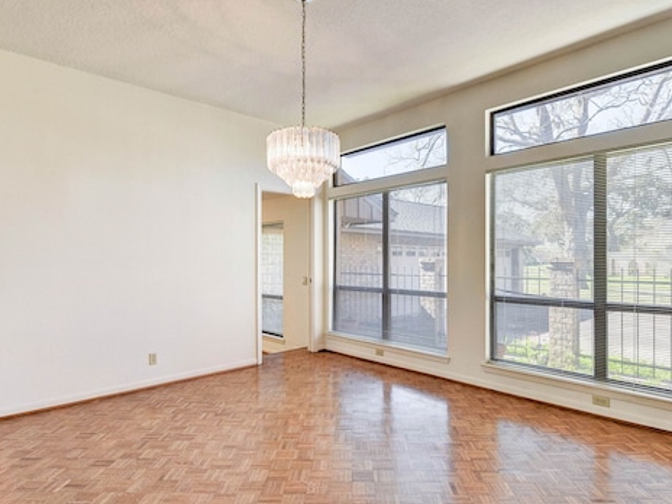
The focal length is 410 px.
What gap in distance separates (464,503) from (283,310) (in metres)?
4.84

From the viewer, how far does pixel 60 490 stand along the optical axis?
2370 millimetres

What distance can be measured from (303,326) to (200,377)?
6.19 feet

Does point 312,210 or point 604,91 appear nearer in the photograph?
point 604,91

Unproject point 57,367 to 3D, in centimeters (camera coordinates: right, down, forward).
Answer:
(-258, 107, 381)

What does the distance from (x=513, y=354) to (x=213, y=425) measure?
9.61 feet

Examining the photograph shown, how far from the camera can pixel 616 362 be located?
3425mm

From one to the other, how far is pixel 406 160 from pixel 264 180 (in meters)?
1.83

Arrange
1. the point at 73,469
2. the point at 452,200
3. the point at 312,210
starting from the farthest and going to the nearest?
the point at 312,210 → the point at 452,200 → the point at 73,469

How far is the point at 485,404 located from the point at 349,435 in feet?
4.74

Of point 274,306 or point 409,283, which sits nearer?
point 409,283

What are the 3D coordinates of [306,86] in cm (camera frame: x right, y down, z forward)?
(-31, -172, 438)

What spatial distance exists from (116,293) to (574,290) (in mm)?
4381

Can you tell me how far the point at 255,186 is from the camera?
5.34m

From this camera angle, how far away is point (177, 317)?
4.60 m

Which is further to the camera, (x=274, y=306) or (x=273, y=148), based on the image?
(x=274, y=306)

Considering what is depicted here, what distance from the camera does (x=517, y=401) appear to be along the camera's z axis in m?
3.85

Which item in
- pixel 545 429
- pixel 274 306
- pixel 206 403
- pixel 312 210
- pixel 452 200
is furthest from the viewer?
pixel 274 306

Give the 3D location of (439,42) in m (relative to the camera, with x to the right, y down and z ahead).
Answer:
(0.86, -1.72, 3.48)

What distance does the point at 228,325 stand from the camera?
5.04 meters

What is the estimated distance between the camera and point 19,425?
3369 millimetres

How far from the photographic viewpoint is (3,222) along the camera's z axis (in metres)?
3.58

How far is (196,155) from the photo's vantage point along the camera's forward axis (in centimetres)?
482
